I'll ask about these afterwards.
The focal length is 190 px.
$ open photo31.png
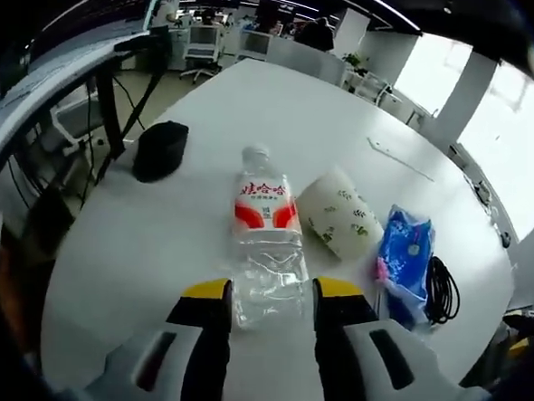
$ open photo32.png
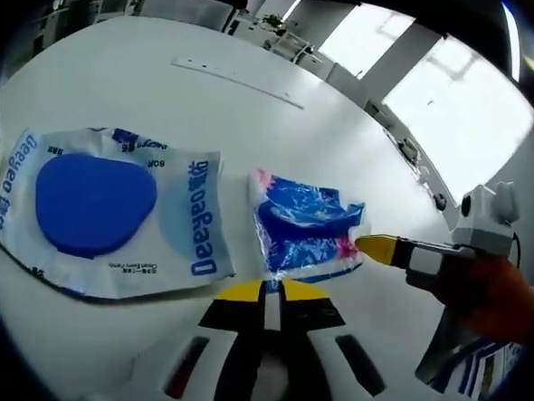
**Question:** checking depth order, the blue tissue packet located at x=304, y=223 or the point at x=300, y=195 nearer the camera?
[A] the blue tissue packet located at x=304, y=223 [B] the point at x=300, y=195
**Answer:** [A] the blue tissue packet located at x=304, y=223

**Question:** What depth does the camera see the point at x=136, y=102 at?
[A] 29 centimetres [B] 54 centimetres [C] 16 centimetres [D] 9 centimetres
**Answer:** [C] 16 centimetres

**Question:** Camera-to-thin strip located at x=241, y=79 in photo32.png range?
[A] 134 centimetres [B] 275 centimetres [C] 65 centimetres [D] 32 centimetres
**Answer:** [D] 32 centimetres

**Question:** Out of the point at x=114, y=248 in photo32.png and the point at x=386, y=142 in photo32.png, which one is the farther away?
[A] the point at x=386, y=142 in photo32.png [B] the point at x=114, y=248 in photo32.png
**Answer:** [A] the point at x=386, y=142 in photo32.png

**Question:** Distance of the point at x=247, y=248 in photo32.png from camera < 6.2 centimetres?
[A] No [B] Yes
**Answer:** [A] No

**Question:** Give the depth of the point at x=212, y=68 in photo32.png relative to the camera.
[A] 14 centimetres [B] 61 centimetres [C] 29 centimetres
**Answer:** [C] 29 centimetres

